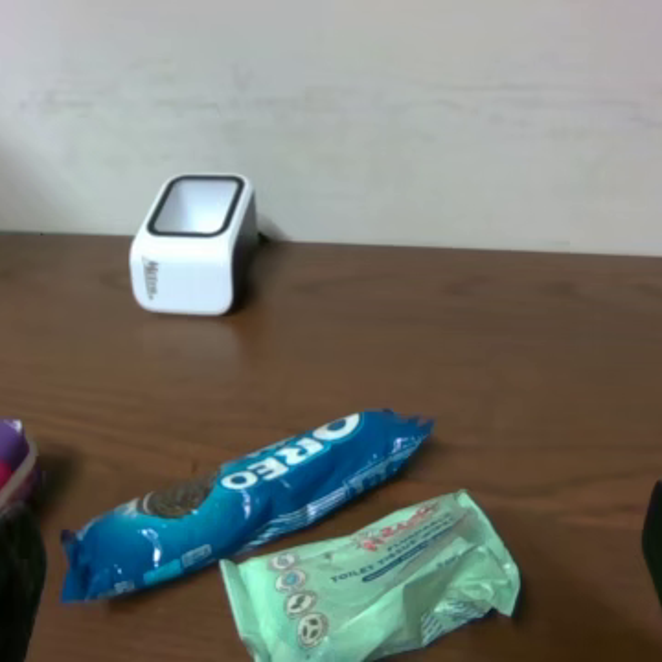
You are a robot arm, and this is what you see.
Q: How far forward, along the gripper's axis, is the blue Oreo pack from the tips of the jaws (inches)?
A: 5.5 inches.
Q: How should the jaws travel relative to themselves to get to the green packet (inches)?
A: Right: 0.3 inches, down: 4.9 inches, forward: 3.9 inches.
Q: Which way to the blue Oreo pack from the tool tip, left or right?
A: Left.
